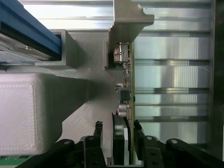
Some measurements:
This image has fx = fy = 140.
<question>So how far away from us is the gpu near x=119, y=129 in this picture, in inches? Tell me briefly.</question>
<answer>Looking through the camera, the gpu near x=119, y=129 is about 4.5 in away.</answer>
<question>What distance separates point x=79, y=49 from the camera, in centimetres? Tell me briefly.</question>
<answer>The camera is separated from point x=79, y=49 by 18.4 cm.</answer>
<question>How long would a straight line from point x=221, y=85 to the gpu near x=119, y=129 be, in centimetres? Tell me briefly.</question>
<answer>Straight-line distance, point x=221, y=85 to the gpu near x=119, y=129: 15.0 cm.</answer>
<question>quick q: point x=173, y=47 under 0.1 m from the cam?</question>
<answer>no</answer>
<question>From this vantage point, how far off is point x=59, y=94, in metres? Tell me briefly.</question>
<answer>Point x=59, y=94 appears at a camera distance of 0.061 m.</answer>
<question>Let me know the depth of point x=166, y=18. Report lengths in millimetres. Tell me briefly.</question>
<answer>The camera sees point x=166, y=18 at a depth of 188 mm.</answer>
